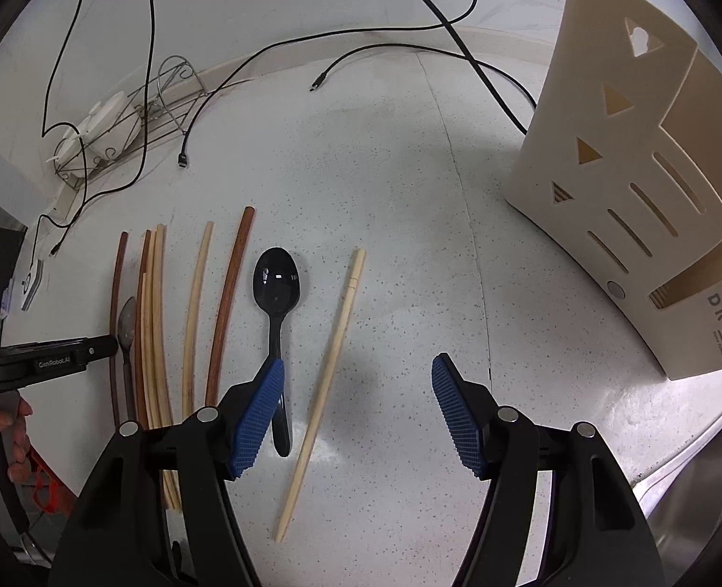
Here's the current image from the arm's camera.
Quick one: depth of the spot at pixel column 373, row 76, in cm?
Approximately 25.2 cm

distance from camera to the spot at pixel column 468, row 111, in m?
Approximately 0.216 m

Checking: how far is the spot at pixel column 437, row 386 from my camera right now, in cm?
Approximately 11.0 cm

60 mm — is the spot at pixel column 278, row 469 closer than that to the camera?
No

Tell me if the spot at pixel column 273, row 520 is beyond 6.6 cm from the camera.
Yes

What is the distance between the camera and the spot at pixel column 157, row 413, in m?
Approximately 0.164 m

